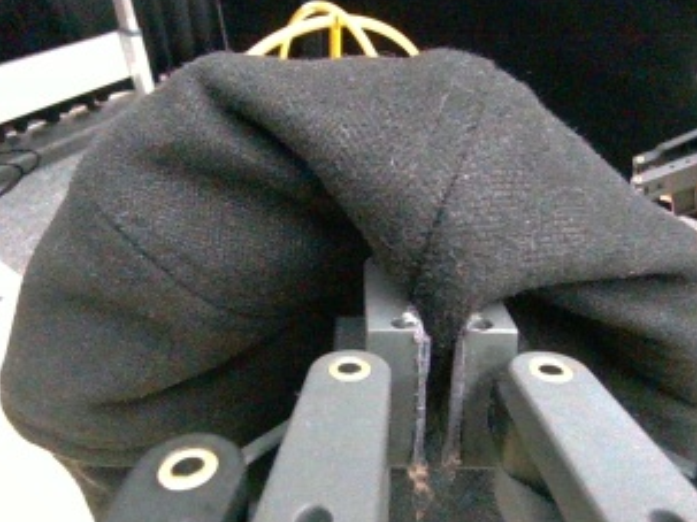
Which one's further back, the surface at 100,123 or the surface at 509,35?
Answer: surface at 100,123
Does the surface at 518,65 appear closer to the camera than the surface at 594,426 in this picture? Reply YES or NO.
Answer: NO.
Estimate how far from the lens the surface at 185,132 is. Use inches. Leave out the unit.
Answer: 3.4
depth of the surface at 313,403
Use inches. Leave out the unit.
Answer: 2.6
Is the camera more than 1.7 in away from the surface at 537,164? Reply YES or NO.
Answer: YES.
